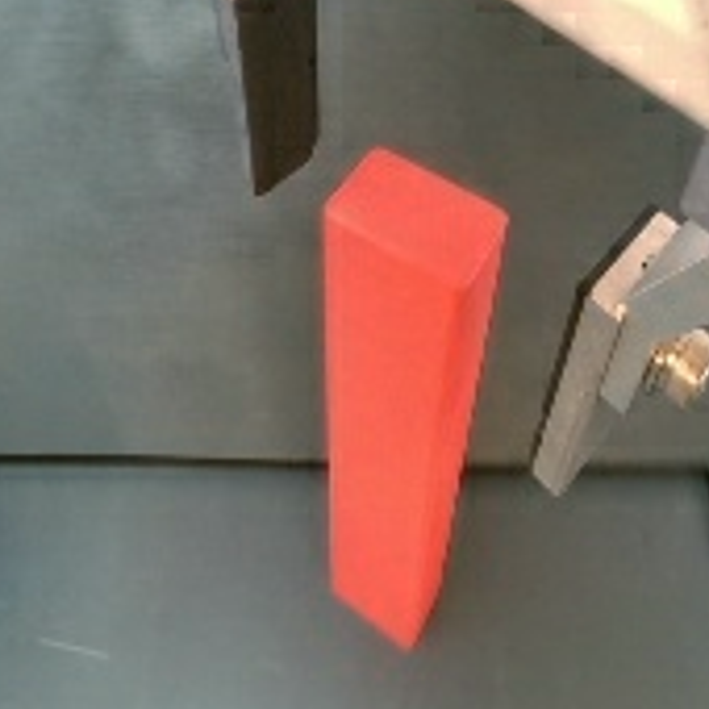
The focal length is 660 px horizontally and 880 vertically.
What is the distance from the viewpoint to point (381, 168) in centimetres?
17.3

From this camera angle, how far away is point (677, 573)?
0.281 m

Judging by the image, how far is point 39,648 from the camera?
0.260 m

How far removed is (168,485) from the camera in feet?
0.988

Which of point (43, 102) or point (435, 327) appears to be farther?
point (43, 102)

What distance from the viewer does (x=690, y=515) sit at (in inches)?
11.67

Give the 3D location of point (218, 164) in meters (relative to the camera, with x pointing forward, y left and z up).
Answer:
(0.288, 0.058, 0.061)

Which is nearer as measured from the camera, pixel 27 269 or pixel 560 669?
pixel 560 669

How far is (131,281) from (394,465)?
0.151 m

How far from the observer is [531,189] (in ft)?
0.941

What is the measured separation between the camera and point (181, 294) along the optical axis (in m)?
0.293

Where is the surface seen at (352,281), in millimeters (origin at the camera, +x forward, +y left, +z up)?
(172, 0, 14)

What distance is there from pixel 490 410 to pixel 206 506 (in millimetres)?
133

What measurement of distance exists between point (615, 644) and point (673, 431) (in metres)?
0.083

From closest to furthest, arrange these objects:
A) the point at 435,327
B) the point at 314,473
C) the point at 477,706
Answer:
the point at 435,327
the point at 477,706
the point at 314,473

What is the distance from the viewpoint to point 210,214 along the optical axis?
0.951 feet

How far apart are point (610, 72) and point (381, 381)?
16.8cm

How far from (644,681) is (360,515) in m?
0.131

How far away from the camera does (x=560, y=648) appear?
0.262 meters

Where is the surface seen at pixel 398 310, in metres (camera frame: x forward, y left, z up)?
(0.167, -0.011, 0.008)

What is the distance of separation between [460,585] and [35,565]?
18.5 centimetres

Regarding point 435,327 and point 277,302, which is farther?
point 277,302

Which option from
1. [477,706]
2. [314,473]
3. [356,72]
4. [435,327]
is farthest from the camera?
[314,473]
